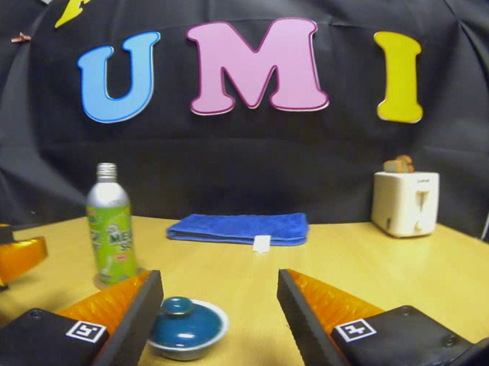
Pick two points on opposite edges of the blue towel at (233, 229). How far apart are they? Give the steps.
Real span ≈ 37.5 cm
Endpoints: (167, 229), (308, 229)
Span in the image = 308 - 167 = 141 px
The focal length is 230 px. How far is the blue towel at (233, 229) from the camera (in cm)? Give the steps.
Distance = focal length × real span / span in the image = 230 × 37.5 / 141 = 61.2 cm
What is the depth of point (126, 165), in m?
0.75
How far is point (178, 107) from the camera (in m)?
0.66
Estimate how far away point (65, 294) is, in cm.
24.9
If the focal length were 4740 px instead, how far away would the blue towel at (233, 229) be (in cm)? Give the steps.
Distance = focal length × real span / span in the image = 4740 × 37.5 / 141 = 1260.6 cm
